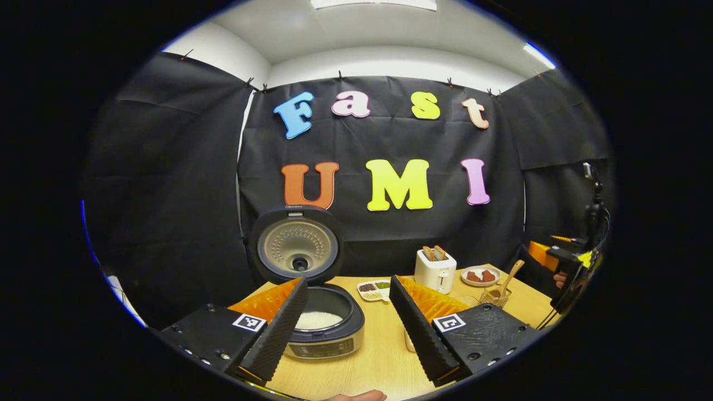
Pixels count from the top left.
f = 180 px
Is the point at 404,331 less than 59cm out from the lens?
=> yes
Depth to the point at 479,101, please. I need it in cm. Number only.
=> 78.4
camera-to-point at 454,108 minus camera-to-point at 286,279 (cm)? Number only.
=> 43.5
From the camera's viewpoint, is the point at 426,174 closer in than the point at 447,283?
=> no
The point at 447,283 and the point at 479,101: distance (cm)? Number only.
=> 123.9
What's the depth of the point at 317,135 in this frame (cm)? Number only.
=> 88.7
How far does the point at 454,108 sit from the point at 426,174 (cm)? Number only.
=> 54.1
